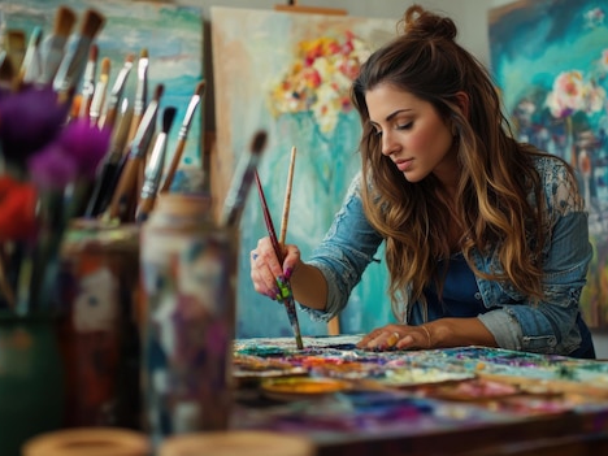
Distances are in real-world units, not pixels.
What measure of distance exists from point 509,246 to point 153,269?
1.27 m

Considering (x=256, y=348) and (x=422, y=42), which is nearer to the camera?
(x=256, y=348)

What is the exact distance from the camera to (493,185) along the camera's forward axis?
1.97 metres

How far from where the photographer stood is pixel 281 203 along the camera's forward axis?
3546mm

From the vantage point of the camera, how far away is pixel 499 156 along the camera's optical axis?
6.58ft

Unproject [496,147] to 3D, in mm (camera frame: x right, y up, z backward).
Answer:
(460, 192, -2022)

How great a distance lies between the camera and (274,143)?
3.56 m

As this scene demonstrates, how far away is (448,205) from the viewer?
2.10 metres

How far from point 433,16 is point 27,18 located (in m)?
1.80

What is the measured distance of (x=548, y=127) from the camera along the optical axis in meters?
3.41

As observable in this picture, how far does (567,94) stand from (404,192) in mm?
1462

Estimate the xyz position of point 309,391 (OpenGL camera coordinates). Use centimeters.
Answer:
(1, -19, -101)

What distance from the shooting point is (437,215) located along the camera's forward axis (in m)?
2.11

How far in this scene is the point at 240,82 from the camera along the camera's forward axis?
139 inches

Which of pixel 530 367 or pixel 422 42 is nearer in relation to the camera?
pixel 530 367

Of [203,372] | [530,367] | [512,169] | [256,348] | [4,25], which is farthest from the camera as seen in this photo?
[4,25]

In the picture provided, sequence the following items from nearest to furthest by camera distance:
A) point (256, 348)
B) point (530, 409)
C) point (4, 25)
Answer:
point (530, 409)
point (256, 348)
point (4, 25)

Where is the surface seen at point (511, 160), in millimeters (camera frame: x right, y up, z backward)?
(498, 162, -2035)

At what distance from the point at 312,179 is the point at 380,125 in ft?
5.15

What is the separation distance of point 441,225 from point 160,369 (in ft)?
4.65

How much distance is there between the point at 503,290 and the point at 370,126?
0.54m

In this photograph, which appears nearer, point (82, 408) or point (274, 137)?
point (82, 408)

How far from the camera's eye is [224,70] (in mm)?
3525
